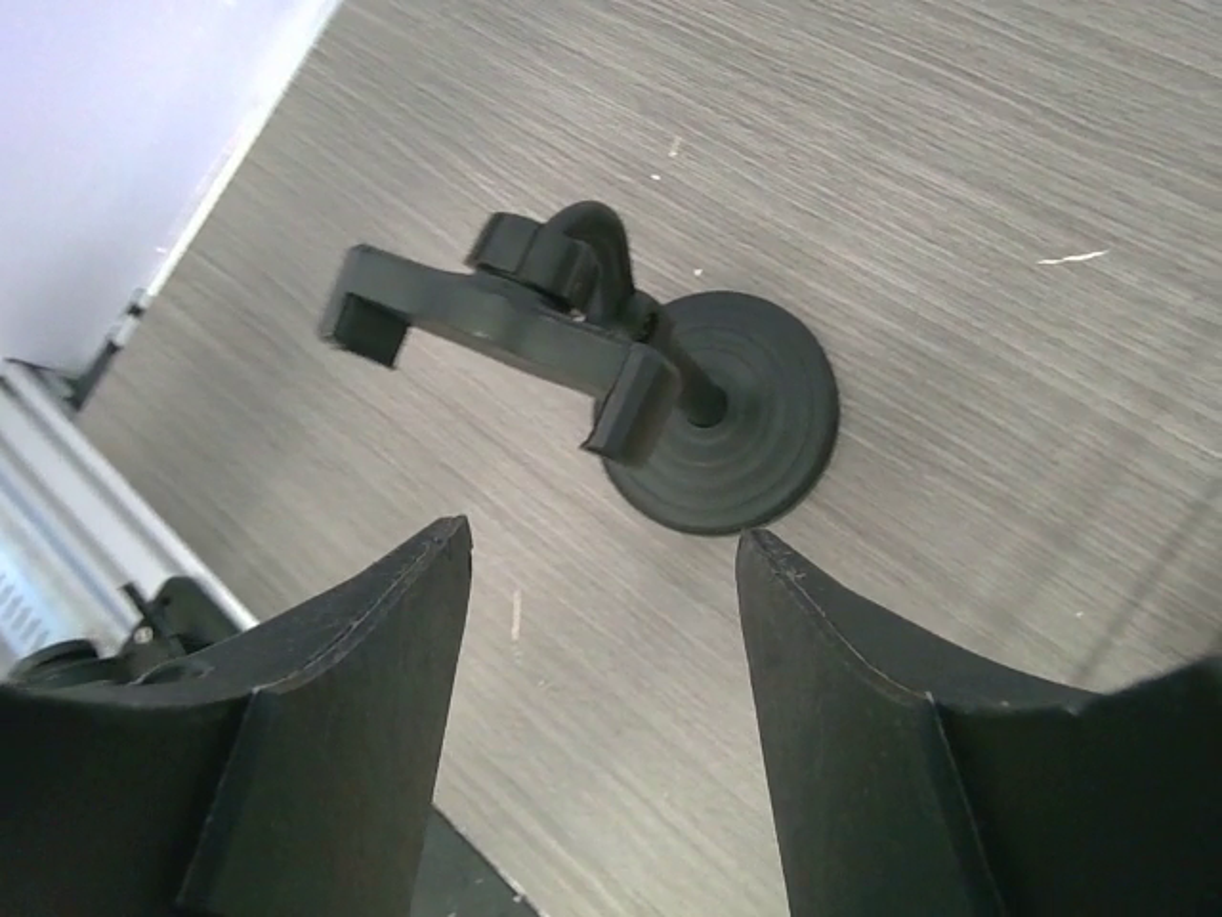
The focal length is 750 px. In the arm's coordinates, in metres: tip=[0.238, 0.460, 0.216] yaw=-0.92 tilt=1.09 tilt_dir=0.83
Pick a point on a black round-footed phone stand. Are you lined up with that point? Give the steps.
Black round-footed phone stand: at (711, 386)
Going straight down, the gripper lands at: (744, 576)
Offset right in the image ≈ -0.005 m
Offset up in the image ≈ 0.074 m
Image right, in the arm's axes = (cos(yaw), sin(yaw)) = (cos(-0.92), sin(-0.92)) = (0.606, -0.796)
Image up, in the arm's axes = (-sin(yaw), cos(yaw)) = (0.796, 0.606)
Move = offset right × image right + offset up × image up = -0.005 × (0.606, -0.796) + 0.074 × (0.796, 0.606) = (0.056, 0.049) m
Goal = tip + move = (0.238, 0.460) + (0.056, 0.049) = (0.294, 0.509) m
Distance to move = √(0.056² + 0.049²) = 0.074 m
Lined up (within 0.02 m)? 0.074 ≥ 0.02, so no
